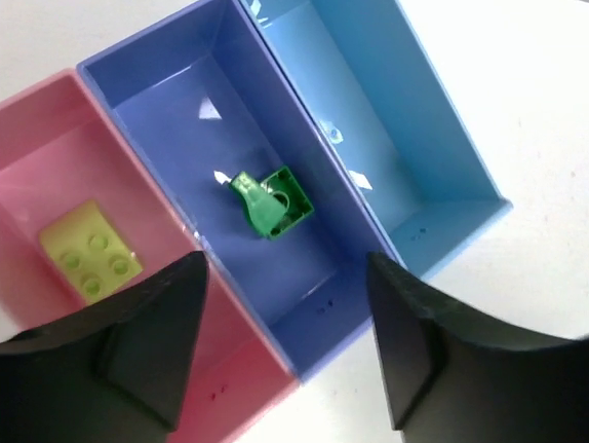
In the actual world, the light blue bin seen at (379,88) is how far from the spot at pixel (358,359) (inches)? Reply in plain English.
Between the light blue bin seen at (379,88) and the spot at pixel (358,359), the distance is 7.0 in.
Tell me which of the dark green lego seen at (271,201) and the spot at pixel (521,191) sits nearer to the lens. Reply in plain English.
From the camera's viewpoint, the closer of the dark green lego seen at (271,201) and the spot at pixel (521,191) is the dark green lego seen at (271,201).
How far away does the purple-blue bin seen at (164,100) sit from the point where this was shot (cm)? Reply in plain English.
Seen from the camera, the purple-blue bin seen at (164,100) lies at a depth of 23.0 cm.
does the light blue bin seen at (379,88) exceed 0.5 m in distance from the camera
no
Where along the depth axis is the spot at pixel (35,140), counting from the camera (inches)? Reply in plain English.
The spot at pixel (35,140) is at a depth of 7.8 in.
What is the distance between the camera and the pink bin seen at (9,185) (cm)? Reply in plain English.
Looking through the camera, the pink bin seen at (9,185) is about 20.9 cm away.
